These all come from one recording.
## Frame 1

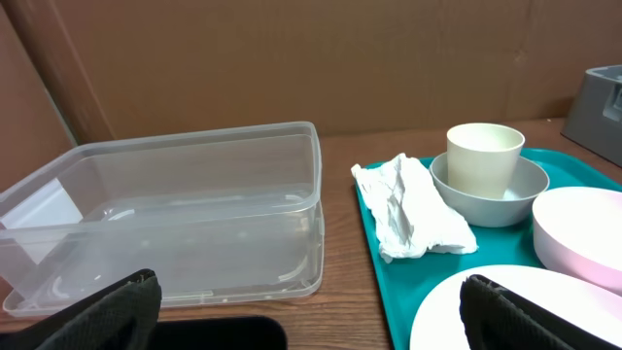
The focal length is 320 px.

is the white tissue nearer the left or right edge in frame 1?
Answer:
Right
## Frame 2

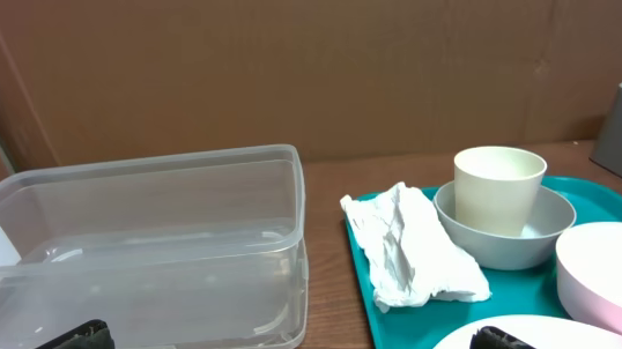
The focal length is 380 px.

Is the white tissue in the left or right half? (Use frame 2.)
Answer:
Right
